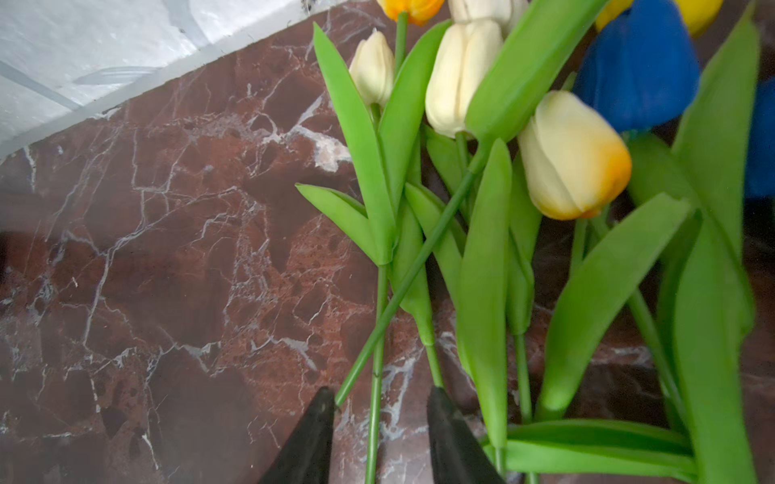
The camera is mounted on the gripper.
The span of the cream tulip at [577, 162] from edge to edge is 1.6 inches.
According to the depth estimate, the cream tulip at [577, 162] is 3.9 inches from the camera.
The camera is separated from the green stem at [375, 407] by 5.7 inches.
